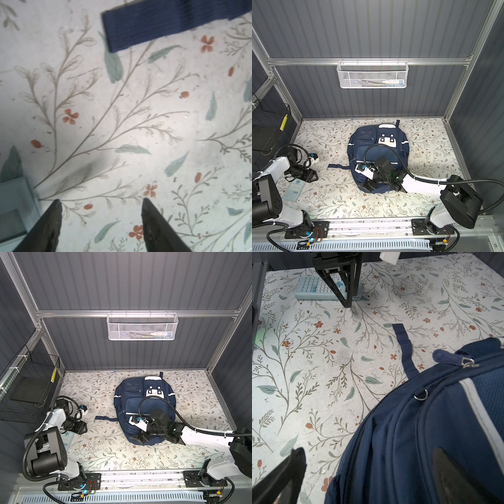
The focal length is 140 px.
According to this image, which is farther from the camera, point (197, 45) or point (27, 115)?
point (197, 45)

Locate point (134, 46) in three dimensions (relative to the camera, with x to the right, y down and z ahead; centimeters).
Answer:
(0.5, -5.7, 11.2)

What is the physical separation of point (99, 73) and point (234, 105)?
13.6 cm

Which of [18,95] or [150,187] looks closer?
[18,95]

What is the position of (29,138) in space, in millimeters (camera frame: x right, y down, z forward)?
(-74, 9, 96)

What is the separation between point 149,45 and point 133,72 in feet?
0.075

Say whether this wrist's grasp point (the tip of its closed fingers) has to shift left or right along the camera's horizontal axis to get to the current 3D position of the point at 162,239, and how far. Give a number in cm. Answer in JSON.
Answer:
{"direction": "right", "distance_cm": 3.4}

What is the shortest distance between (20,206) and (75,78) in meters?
0.097

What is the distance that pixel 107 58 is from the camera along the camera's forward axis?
0.106 metres

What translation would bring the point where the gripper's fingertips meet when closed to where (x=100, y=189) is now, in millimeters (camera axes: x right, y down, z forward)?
(-6, 4, 35)

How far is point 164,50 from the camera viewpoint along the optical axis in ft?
0.398

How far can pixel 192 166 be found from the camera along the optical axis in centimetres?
15.9

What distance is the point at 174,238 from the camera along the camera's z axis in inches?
2.64

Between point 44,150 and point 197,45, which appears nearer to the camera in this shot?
point 44,150

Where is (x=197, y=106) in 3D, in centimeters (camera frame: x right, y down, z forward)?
(6.4, -1.7, 14.5)

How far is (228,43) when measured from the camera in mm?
142

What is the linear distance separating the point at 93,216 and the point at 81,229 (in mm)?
17

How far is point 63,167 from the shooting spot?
111mm

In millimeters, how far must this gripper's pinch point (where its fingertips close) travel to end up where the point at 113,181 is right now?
39

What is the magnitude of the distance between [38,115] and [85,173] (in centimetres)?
6.0

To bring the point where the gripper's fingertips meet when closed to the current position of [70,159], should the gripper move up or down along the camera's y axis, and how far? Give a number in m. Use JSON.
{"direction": "up", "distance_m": 0.025}

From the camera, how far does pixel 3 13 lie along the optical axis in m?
0.076

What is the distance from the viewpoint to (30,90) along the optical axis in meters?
0.091

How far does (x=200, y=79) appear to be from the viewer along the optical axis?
140 millimetres

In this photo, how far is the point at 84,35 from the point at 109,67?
0.089 feet

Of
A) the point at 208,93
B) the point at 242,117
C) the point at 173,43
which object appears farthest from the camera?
the point at 242,117

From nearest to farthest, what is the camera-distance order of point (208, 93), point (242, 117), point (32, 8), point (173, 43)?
point (32, 8), point (173, 43), point (208, 93), point (242, 117)
